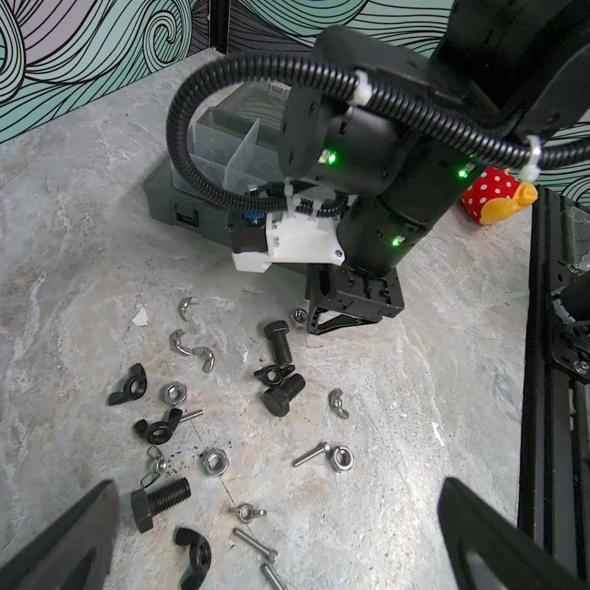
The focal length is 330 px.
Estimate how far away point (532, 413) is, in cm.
36.2
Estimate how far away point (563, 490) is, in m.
0.319
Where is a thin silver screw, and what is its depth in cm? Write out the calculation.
Pixel: (321, 449)
Opposite edges: (292, 463), (329, 445)
Apparent size = √((329 - 292)² + (463 - 445)²) = 41 px
Physical size ≈ 3.7 cm
Distance from the camera = focal length × physical size / apparent size = 330 × 3.7 / 41 = 29.8 cm
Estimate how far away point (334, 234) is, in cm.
25.5
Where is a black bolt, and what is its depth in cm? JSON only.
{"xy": [150, 502], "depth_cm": 24.5}
